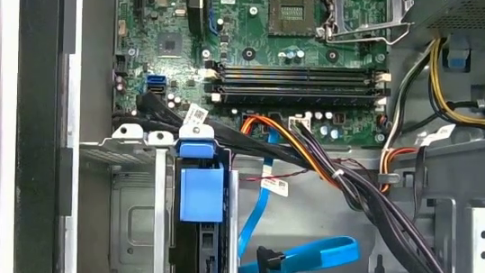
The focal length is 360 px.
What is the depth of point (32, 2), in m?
0.16
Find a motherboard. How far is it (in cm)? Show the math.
Pixel: (236, 40)
Edges: (116, 55), (386, 55)
Size in pixels = 386 - 116 = 270 px
Physical size ≈ 24.1 cm
Depth = focal length · physical size / size in pixels = 360 · 24.1 / 270 = 32.1 cm
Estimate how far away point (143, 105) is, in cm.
28.3
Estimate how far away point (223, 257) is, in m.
0.19
